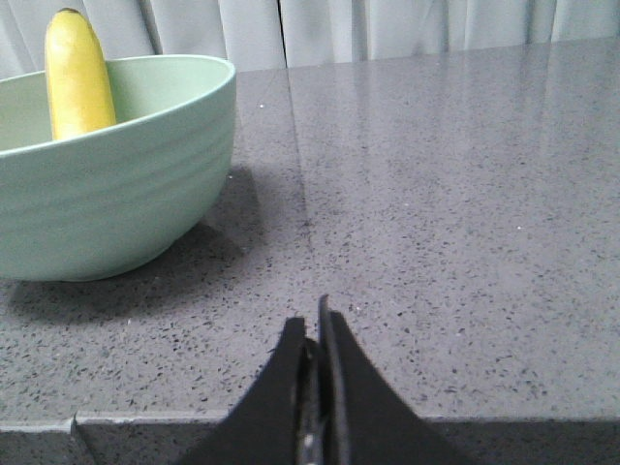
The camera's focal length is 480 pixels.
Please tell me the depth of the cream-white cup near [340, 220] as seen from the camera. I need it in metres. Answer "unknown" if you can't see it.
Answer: unknown
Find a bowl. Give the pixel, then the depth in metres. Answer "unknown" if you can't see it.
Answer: [117, 184], 0.209 m
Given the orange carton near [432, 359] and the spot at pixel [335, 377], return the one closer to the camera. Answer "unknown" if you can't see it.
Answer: unknown
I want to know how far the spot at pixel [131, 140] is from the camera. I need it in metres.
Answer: 0.203
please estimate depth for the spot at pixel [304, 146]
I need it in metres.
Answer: 0.433
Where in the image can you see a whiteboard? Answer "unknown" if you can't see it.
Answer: unknown
